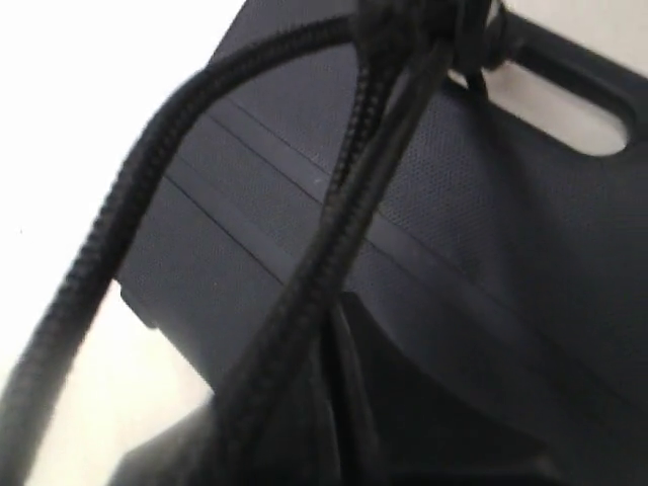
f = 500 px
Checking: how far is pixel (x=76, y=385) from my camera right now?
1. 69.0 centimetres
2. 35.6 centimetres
2. 35.6 centimetres
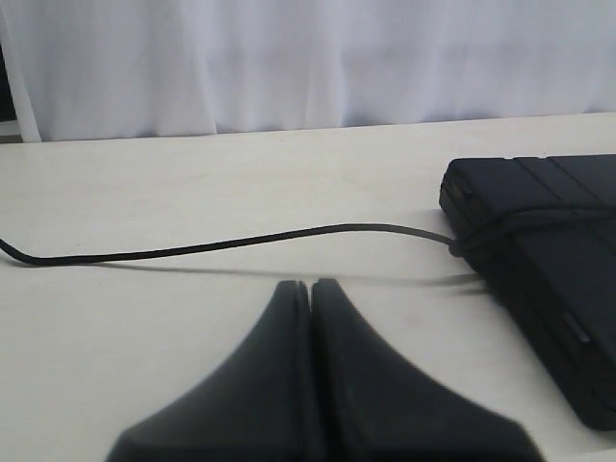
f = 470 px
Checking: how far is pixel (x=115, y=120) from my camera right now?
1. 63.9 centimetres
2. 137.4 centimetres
1. 63.9 centimetres
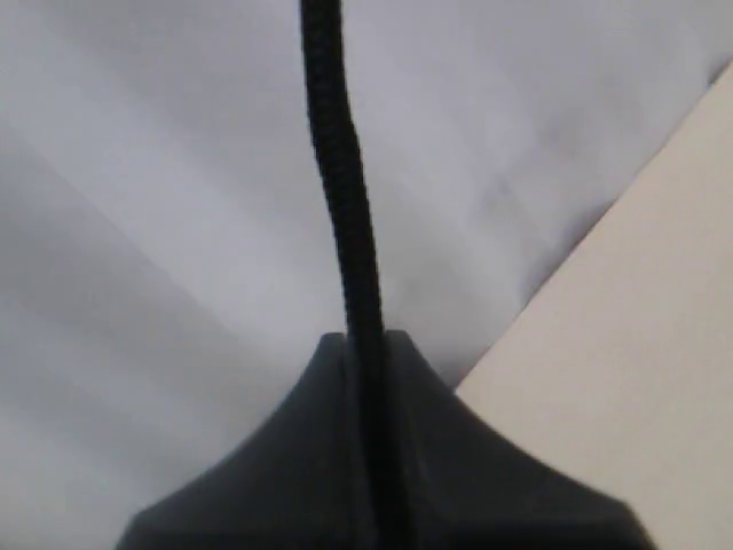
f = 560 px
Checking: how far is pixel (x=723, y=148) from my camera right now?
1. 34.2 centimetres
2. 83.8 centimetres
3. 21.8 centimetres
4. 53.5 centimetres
4. 53.5 centimetres
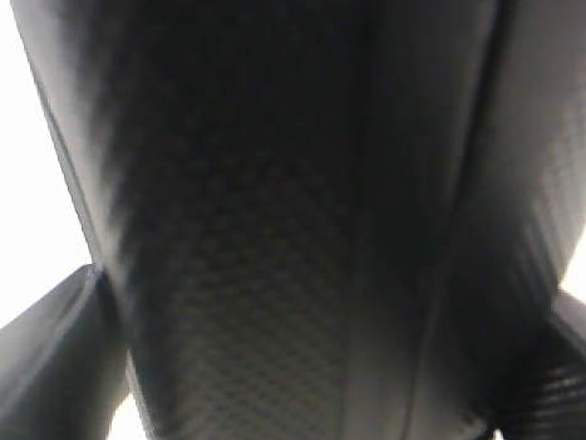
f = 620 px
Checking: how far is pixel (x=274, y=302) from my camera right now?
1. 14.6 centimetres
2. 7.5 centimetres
2. 7.5 centimetres
